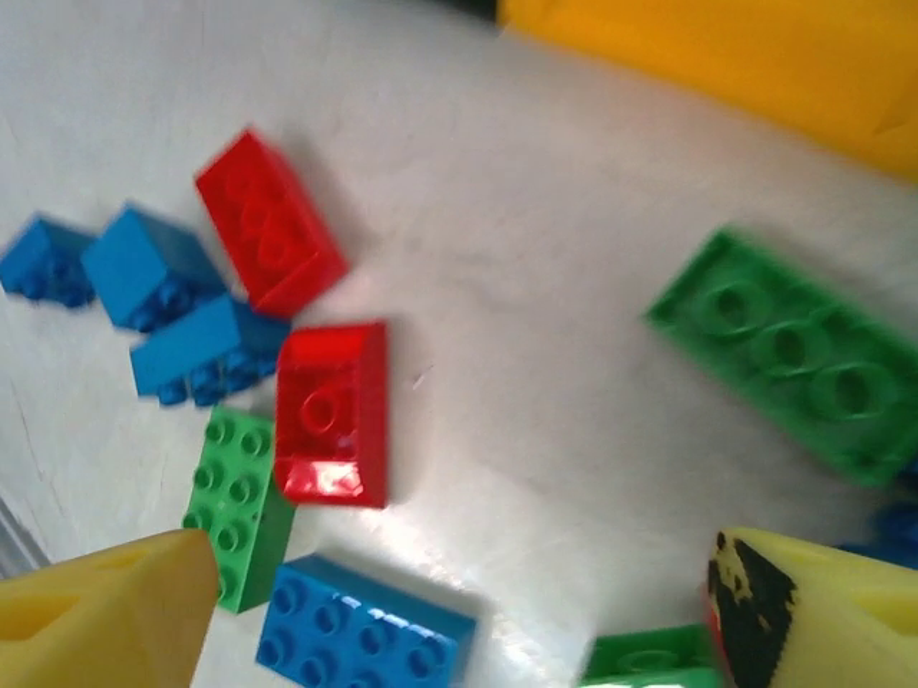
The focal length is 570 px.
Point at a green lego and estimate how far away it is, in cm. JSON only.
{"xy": [829, 373], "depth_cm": 13.0}
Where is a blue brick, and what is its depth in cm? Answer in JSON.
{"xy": [339, 629], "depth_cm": 16.9}
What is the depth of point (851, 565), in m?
0.07
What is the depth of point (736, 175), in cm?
16.4
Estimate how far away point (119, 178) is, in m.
0.26
